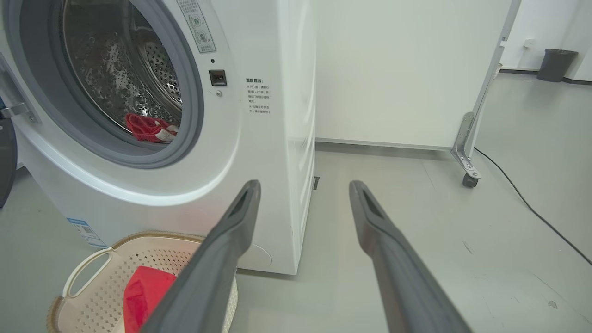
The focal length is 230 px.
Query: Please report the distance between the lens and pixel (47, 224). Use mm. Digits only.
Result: 704
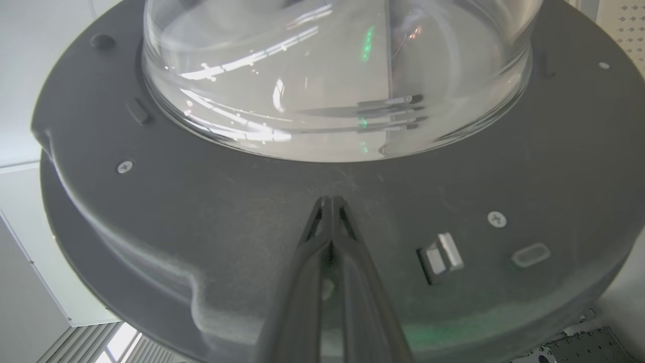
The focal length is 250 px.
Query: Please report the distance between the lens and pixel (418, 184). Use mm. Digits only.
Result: 136
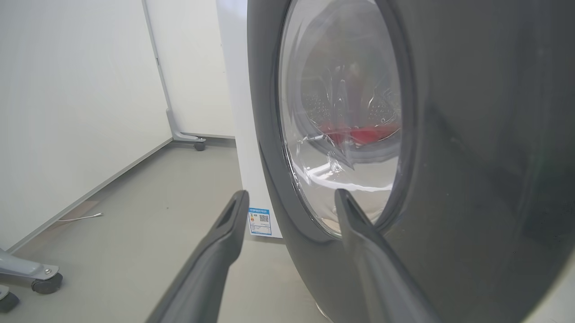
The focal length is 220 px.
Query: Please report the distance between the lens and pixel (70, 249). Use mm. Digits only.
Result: 637
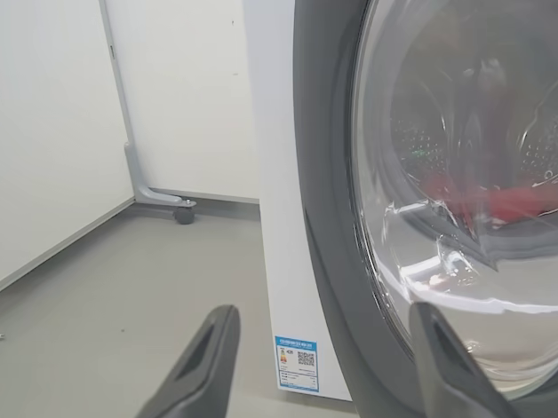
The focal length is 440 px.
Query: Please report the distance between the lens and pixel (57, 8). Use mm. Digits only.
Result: 1043
